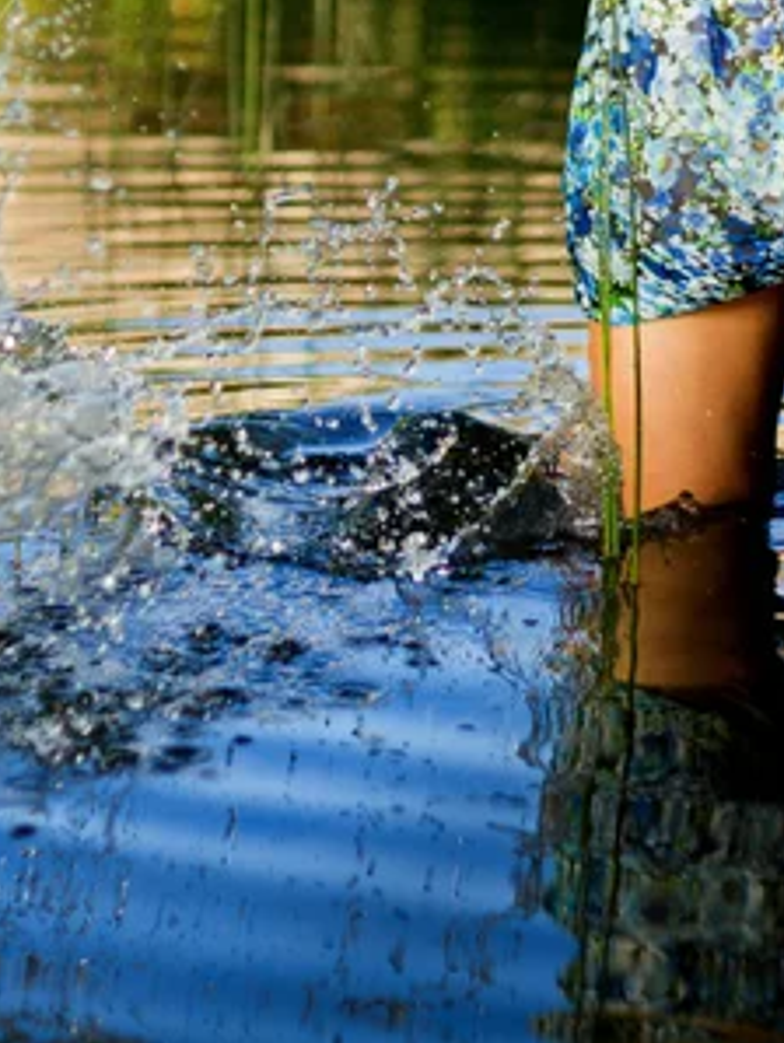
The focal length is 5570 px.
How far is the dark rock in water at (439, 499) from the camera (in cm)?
610.4
